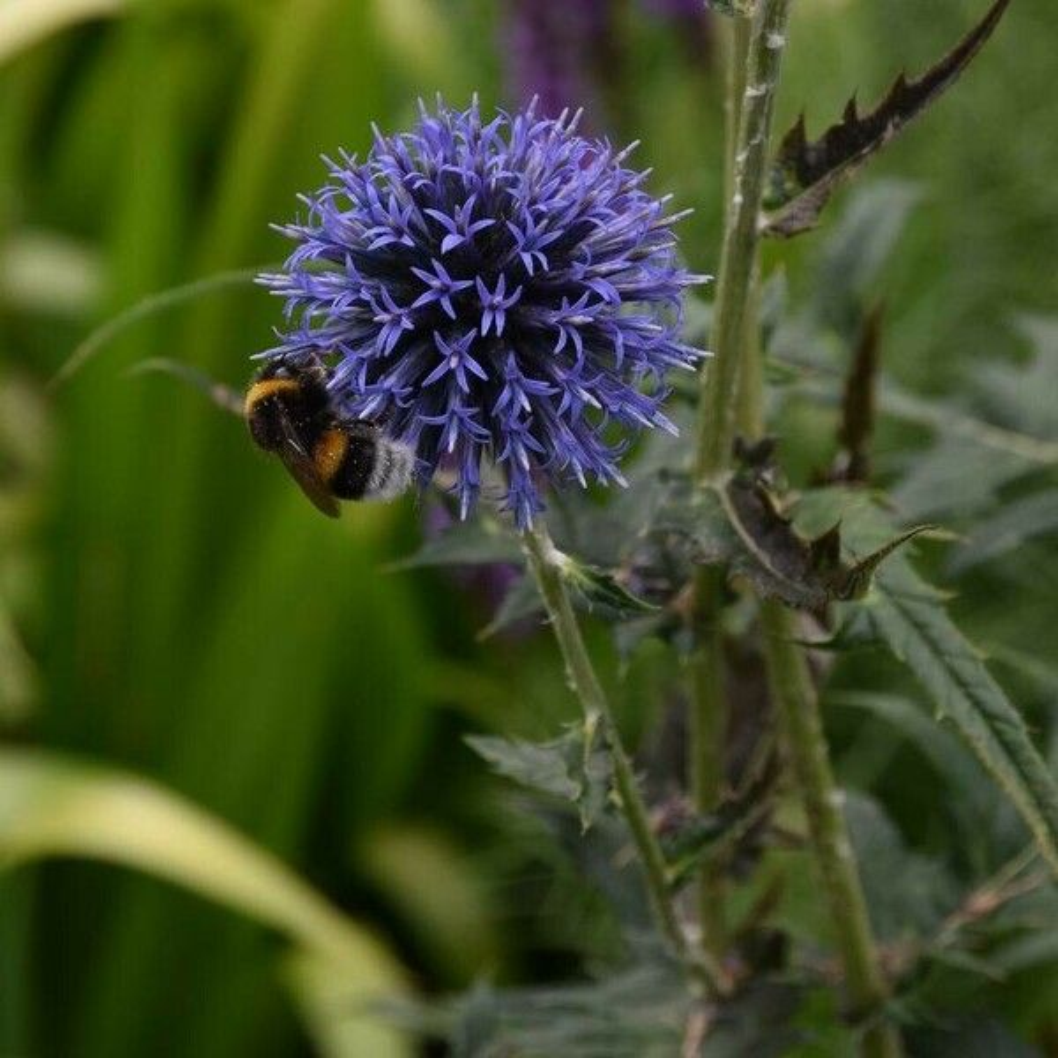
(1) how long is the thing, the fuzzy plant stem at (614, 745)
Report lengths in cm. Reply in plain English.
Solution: About 4.5 cm.
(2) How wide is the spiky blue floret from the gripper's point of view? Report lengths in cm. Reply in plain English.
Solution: It measures about 3.7 cm.
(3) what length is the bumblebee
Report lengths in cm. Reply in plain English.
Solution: I'd guess 1.7 cm.
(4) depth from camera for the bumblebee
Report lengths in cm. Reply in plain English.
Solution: Around 22.8 cm.
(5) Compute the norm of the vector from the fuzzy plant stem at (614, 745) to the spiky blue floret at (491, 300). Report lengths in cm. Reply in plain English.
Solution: roughly 4.3 cm
